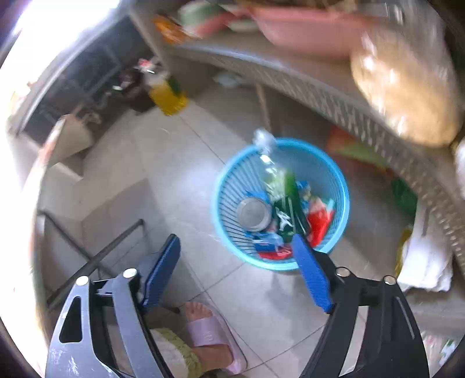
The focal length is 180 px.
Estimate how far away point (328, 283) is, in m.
0.06
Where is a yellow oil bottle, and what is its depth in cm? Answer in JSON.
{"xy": [168, 96], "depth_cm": 75.5}
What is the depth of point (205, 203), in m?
0.56
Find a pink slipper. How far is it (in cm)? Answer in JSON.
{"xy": [212, 331], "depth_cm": 34.1}
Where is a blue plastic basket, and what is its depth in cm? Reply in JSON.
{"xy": [334, 180], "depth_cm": 29.4}
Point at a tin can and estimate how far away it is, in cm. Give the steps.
Pixel: (253, 214)
Opposite edges: (236, 215), (271, 213)
Size in pixels = sqrt((271 - 236)^2 + (215 - 213)^2) = 35 px
Physical size ≈ 6.3 cm
Distance = focal length * physical size / size in pixels = 180 * 6.3 / 35 = 32.4 cm
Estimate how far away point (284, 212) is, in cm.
29.7
